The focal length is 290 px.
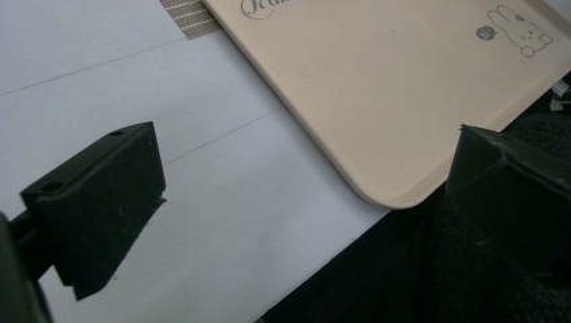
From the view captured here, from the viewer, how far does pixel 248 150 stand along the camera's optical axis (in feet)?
0.654

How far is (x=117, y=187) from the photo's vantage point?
0.070 metres

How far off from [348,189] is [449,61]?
0.604 feet

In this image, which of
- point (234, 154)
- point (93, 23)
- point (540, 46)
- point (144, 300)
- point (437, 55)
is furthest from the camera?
point (540, 46)

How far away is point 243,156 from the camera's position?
0.196 meters

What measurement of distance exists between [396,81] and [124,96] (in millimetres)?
216

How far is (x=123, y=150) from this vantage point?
2.82 inches

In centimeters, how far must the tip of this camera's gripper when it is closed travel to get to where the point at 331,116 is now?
12.4

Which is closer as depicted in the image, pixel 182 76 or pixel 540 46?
pixel 182 76

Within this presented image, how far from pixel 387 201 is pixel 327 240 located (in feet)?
0.159

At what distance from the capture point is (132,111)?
19.3cm

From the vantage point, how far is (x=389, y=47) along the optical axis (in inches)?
10.77

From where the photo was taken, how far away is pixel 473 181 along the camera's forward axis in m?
0.074

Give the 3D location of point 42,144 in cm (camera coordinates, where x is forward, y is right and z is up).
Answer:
(17.0, -14.3, 1.0)

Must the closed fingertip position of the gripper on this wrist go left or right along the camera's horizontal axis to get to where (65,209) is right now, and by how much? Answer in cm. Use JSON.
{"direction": "left", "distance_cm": 4.7}

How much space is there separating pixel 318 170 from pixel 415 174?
0.075 m

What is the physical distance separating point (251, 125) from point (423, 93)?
0.517ft

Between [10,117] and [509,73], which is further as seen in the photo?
[509,73]

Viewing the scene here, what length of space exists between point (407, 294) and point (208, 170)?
15.1 cm

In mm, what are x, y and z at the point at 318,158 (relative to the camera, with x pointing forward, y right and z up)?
(209, 23, 3)

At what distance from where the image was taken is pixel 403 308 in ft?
0.599

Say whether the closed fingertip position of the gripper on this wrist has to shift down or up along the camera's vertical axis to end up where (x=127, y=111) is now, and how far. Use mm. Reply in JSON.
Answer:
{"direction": "up", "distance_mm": 29}

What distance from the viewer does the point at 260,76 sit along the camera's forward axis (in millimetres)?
231

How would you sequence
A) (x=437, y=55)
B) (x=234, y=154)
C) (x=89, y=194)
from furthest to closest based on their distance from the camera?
(x=437, y=55)
(x=234, y=154)
(x=89, y=194)

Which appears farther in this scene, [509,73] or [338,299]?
[509,73]

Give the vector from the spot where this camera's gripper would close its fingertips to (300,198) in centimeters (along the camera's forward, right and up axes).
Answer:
(8.4, 0.5, -2.9)

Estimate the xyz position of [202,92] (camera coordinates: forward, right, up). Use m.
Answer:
(0.212, -0.060, 0.051)
